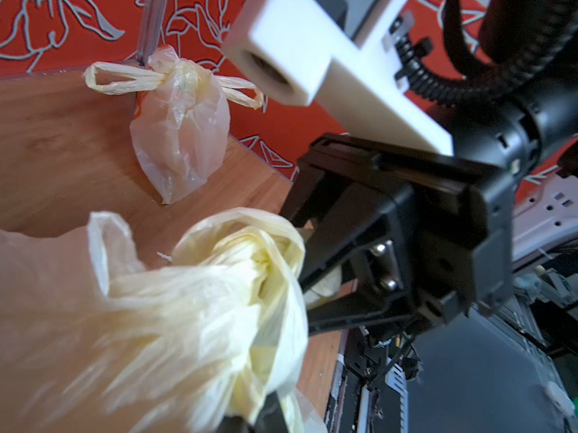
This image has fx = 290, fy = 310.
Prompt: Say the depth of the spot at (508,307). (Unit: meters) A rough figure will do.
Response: approximately 0.90 meters

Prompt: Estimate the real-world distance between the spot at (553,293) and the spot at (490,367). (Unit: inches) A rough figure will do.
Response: approximately 30 inches

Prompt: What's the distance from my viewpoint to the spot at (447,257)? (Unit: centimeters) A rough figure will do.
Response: approximately 13 centimeters

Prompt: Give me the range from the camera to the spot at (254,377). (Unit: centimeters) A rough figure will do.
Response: approximately 8 centimeters

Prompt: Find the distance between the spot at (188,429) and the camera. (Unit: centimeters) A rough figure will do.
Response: approximately 7 centimeters

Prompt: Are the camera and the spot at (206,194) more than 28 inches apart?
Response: no

